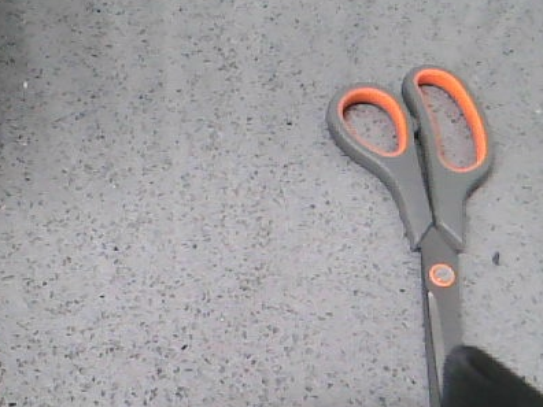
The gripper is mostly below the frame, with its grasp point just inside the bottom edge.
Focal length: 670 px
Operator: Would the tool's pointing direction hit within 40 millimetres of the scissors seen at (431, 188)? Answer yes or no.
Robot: no
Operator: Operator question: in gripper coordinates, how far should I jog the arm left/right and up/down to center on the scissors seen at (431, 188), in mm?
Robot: 96 right, then 31 down
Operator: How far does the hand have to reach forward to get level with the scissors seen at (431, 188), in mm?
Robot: 198
